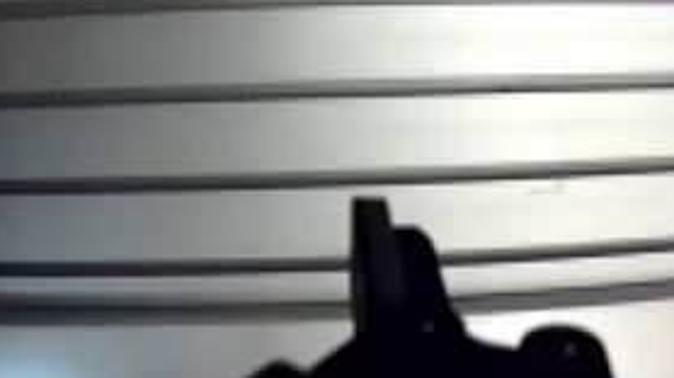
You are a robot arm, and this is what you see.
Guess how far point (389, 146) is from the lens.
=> Around 51.2 cm.
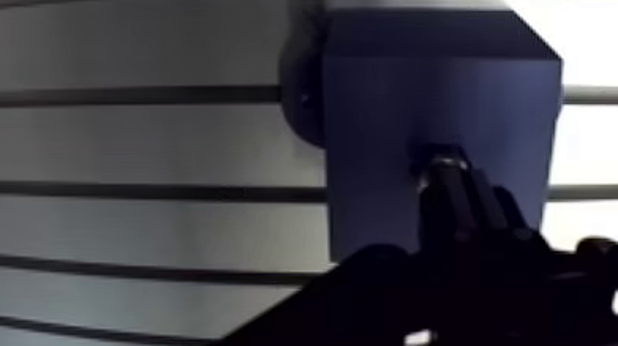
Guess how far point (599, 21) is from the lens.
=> Around 23.0 cm.
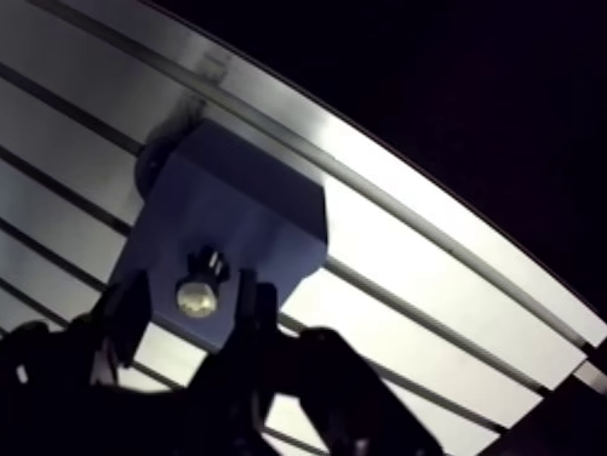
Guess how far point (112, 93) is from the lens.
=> Around 23.4 cm.
